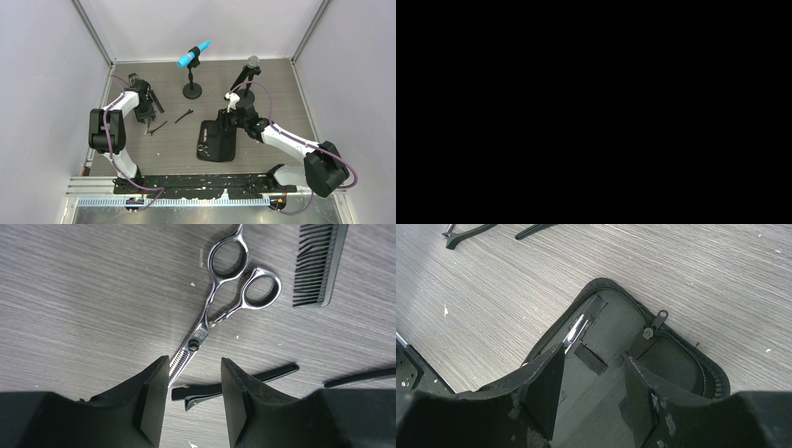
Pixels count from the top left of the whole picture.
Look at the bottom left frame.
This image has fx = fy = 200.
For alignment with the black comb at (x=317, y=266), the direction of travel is right.
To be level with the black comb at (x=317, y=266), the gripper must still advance 32mm.
